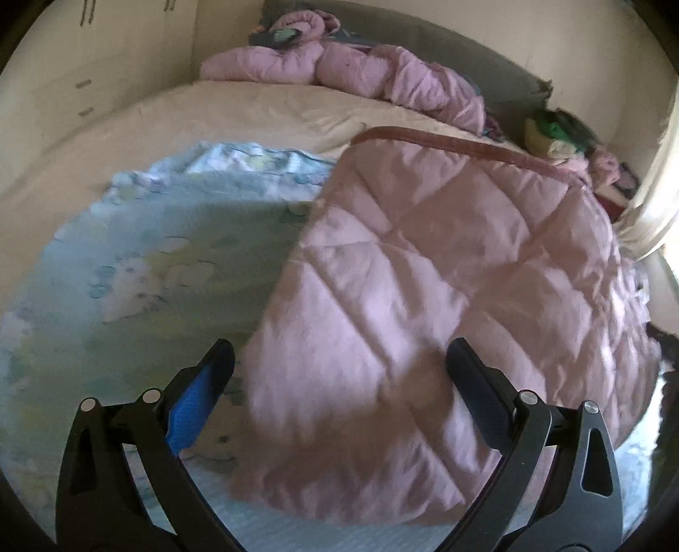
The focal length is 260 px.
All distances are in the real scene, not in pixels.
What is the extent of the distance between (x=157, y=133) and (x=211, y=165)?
0.292 meters

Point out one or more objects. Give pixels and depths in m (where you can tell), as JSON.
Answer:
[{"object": "light blue cartoon-print sheet", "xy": [149, 263], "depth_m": 0.199}, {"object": "crumpled pink padded coat", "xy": [382, 72], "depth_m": 0.891}, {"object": "pink quilted jacket", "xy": [446, 263]}]

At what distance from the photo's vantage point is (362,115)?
692mm

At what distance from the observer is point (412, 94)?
91.4 centimetres

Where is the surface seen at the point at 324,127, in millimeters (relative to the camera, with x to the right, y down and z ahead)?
(-33, -332, 545)

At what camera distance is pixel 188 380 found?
2.81 inches

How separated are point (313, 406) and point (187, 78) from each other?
2749mm

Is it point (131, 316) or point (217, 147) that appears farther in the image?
point (217, 147)

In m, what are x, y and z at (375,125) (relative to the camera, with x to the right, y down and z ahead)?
(0.100, -0.396, 0.636)

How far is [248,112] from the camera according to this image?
56.3 cm

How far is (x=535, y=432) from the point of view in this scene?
0.046m

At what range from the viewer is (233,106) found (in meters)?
0.593

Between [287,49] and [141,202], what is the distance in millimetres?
1144

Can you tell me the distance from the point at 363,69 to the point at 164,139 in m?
0.914

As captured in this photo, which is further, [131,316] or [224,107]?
[224,107]

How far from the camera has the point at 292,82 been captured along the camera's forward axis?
0.932 meters

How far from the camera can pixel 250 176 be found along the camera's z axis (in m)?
0.295

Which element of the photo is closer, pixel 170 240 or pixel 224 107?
pixel 170 240
